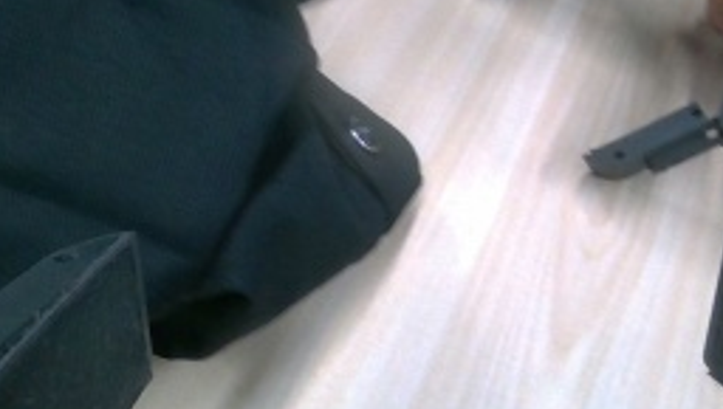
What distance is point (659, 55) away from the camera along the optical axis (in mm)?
273

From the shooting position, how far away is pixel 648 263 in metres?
0.219

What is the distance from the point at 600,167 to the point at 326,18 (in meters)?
0.114

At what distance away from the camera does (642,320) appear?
208 mm

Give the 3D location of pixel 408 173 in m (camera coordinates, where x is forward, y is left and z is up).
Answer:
(0.183, -0.014, 0.009)

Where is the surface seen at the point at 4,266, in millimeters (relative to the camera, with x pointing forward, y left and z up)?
(106, 62, -11)

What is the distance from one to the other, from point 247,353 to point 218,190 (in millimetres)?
70

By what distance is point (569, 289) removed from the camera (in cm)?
20.6

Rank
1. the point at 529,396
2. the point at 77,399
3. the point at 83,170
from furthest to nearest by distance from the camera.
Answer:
the point at 529,396, the point at 83,170, the point at 77,399

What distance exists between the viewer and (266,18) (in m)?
0.132

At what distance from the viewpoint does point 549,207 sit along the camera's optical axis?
21.9cm

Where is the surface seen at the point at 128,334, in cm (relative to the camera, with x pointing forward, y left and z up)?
(8.7, 3.3, -1.9)

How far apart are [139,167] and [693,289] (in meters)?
0.197

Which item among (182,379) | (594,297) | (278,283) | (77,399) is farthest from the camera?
(594,297)

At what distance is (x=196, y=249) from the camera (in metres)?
0.114

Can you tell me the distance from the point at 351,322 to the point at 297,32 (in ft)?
0.279

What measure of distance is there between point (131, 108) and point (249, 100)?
0.022 metres

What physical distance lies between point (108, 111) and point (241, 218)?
0.031m

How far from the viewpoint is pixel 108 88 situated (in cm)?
11.3

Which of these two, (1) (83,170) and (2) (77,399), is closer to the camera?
(2) (77,399)

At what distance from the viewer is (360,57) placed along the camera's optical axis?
0.749ft

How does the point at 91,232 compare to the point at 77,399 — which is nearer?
the point at 77,399

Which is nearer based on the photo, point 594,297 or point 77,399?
point 77,399
